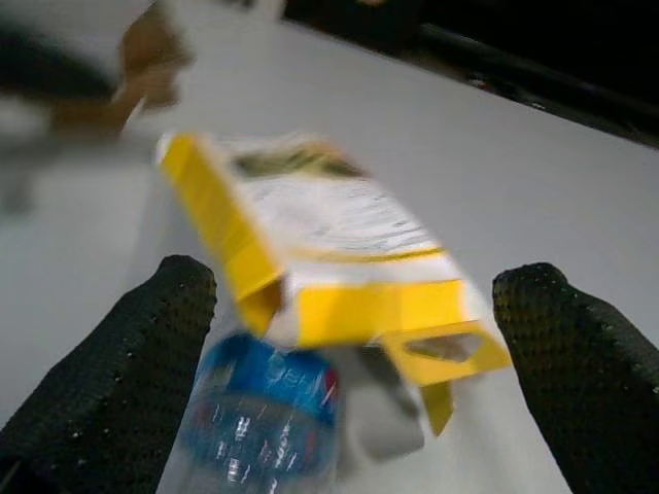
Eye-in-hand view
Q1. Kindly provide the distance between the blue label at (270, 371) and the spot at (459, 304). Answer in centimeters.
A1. 7.1 cm

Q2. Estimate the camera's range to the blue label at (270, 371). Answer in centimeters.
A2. 12.3 cm

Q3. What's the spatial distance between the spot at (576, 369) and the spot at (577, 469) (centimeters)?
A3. 1.7 cm

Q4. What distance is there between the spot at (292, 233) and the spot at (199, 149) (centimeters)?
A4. 8.7 cm

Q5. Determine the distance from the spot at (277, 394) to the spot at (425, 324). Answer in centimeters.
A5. 5.4 cm

